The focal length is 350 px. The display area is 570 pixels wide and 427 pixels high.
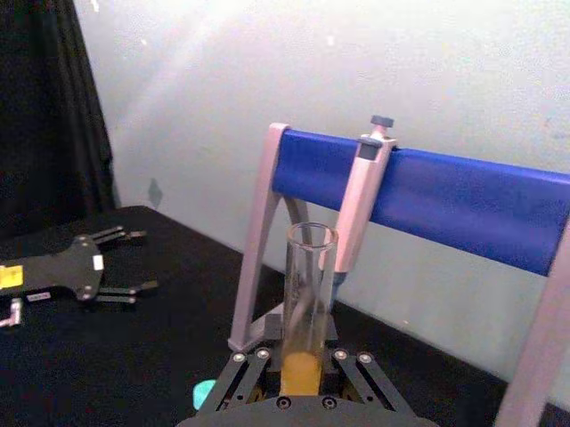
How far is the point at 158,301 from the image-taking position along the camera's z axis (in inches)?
20.63

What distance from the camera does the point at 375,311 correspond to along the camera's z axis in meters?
0.50

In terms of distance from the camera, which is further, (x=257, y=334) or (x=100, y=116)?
(x=100, y=116)

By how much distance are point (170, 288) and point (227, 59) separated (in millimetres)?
374

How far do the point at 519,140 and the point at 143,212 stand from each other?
0.76 meters

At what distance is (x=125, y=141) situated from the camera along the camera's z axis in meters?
0.85

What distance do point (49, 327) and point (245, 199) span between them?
342 mm

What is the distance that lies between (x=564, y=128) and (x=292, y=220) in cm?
29.0

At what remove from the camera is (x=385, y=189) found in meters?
0.30

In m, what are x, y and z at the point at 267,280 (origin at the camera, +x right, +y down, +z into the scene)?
(-0.025, 0.111, 0.581)

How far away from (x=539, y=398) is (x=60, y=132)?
102.3cm

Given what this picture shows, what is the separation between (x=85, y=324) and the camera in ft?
1.54

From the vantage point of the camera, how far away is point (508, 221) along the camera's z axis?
0.793ft

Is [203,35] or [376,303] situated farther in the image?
[203,35]

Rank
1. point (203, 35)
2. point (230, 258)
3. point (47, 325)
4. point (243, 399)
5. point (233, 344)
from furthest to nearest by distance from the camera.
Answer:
1. point (230, 258)
2. point (203, 35)
3. point (47, 325)
4. point (233, 344)
5. point (243, 399)

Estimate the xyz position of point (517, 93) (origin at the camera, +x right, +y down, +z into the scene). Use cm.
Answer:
(21.6, -11.1, 32.0)

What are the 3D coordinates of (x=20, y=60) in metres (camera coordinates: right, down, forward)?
(-0.590, -0.347, 0.783)

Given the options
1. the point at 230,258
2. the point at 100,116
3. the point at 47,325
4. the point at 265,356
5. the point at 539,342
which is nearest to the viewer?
the point at 265,356

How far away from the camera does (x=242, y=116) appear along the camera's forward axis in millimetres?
566

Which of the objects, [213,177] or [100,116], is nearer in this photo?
[213,177]

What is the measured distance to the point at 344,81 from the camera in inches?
16.97

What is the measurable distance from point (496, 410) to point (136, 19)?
0.83m

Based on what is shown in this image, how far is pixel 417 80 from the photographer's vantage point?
374mm
